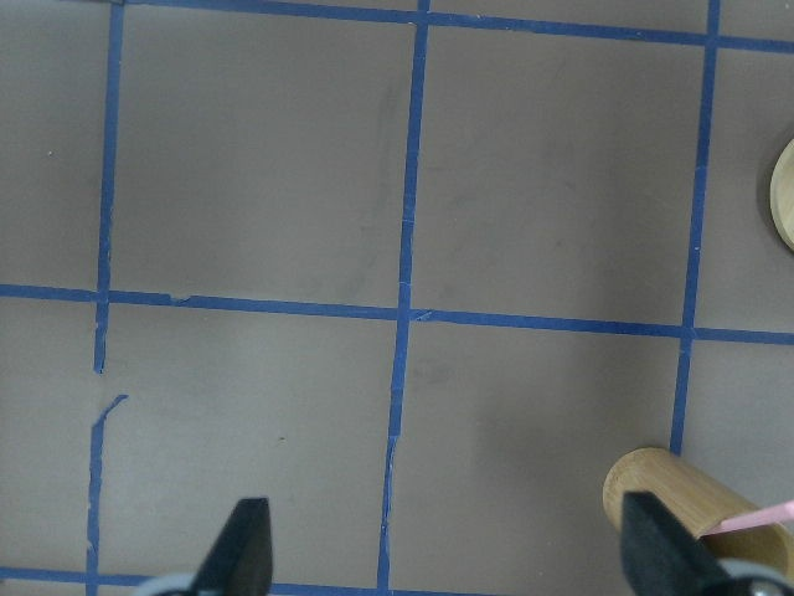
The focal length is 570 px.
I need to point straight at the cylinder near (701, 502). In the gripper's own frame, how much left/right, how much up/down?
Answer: 18.8 centimetres to the right / 9.8 centimetres down
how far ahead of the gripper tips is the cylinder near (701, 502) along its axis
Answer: approximately 21.2 centimetres
